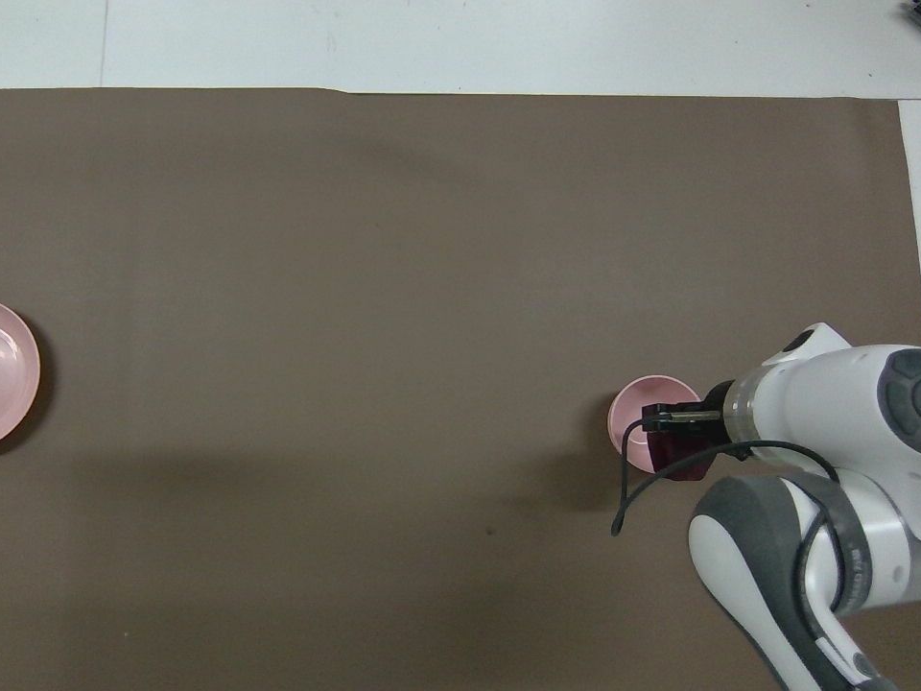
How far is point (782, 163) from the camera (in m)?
0.925
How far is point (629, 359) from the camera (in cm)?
88.6
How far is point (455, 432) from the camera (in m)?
0.864
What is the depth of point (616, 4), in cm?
96.3
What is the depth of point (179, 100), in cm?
92.8
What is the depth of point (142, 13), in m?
0.949
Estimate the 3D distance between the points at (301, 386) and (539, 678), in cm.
47.6
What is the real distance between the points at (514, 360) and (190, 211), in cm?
48.6
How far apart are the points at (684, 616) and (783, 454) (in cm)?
41.2
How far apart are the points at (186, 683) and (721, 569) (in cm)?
65.7
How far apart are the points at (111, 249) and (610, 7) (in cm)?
79.5
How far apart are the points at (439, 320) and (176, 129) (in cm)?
45.9
